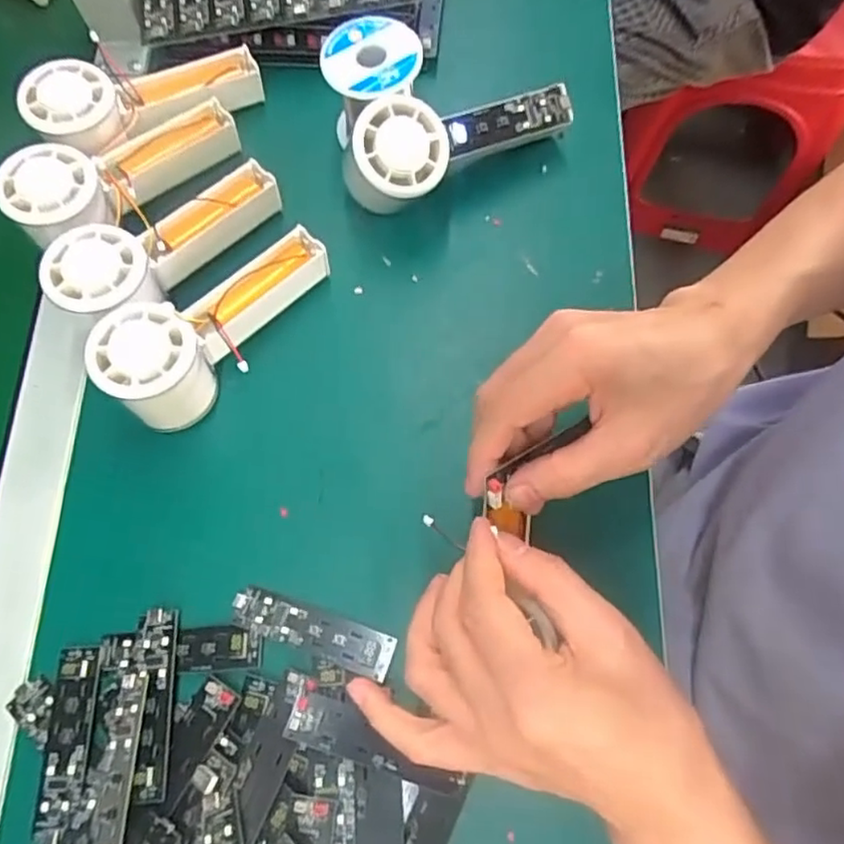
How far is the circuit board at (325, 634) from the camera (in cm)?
34.5
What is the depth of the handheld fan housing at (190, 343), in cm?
37.6
